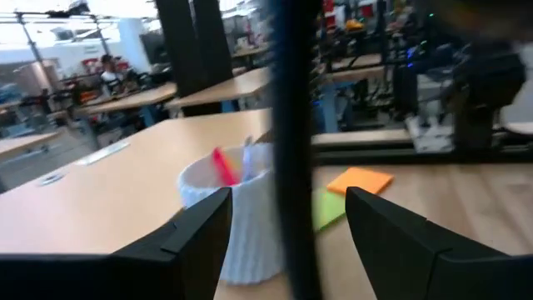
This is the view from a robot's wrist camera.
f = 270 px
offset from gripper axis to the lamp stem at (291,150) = left: 0.2 centimetres / up: 2.2 centimetres
